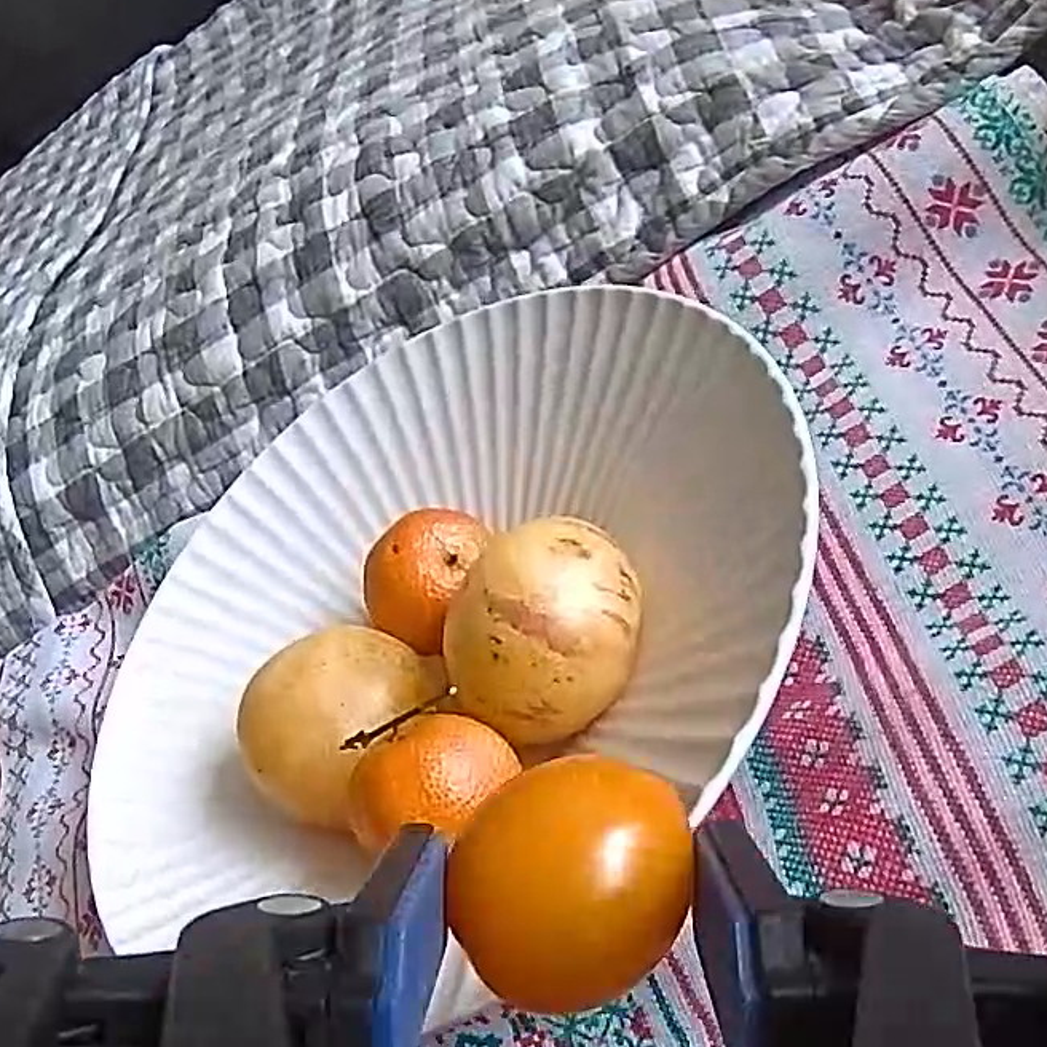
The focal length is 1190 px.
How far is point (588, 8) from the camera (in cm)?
40.5
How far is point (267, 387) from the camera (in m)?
0.40
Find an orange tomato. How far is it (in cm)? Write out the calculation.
Position in the image: (572, 872)
Edges: (465, 952), (683, 811)
Apparent size = sqrt((683 - 465)**2 + (952 - 811)**2) = 260 px
Real size ~ 3.1 cm
Depth = focal length * real size / apparent size = 1190 * 3.1 / 260 = 14.2 cm
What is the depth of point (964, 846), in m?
0.21
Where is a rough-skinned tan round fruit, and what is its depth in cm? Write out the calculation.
Position in the image: (332, 685)
Edges: (266, 796), (383, 634)
Apparent size = sqrt((383 - 266)**2 + (796 - 634)**2) = 200 px
Real size ~ 4.8 cm
Depth = focal length * real size / apparent size = 1190 * 4.8 / 200 = 28.6 cm
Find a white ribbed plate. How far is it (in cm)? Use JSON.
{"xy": [634, 410], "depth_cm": 29.4}
